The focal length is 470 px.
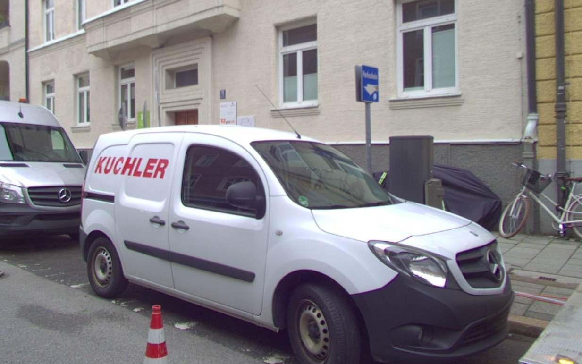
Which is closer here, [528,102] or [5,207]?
[5,207]

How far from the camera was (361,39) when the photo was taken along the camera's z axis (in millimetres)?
9940

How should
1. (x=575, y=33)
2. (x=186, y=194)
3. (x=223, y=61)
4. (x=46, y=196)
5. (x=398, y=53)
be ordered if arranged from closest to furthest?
(x=186, y=194)
(x=46, y=196)
(x=575, y=33)
(x=398, y=53)
(x=223, y=61)

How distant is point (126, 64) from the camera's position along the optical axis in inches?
597

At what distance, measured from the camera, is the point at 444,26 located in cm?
921

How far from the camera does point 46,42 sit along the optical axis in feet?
61.8

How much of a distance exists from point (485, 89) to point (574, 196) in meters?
2.15

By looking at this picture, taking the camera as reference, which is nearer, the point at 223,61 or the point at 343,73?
the point at 343,73

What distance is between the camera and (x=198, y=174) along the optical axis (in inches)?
156

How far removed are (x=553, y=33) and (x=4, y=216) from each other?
29.2 feet

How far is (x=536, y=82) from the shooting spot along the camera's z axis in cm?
811

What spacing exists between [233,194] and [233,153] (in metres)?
0.33

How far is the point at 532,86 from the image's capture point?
8.12 meters

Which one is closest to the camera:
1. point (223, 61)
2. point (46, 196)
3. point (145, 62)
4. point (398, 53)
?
point (46, 196)

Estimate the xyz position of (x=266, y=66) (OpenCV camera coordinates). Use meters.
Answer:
(-0.61, -2.76, 11.44)

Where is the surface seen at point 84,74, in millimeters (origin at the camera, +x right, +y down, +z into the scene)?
(-7831, -3933, 16827)

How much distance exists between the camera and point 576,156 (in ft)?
26.0

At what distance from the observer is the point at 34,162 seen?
730 cm

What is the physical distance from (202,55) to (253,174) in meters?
9.88

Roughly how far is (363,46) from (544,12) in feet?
10.4

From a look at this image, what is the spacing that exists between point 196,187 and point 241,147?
74 centimetres

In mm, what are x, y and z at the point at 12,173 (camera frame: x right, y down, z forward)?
(-4232, -102, 6685)
